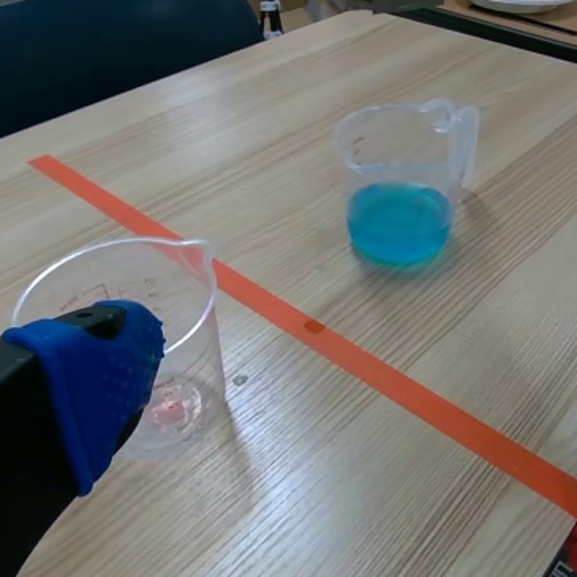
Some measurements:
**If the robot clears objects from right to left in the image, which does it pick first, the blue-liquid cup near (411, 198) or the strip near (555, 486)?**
The strip

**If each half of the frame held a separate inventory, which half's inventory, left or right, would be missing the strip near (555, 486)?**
Left

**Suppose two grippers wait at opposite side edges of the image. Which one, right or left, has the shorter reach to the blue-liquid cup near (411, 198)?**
Right

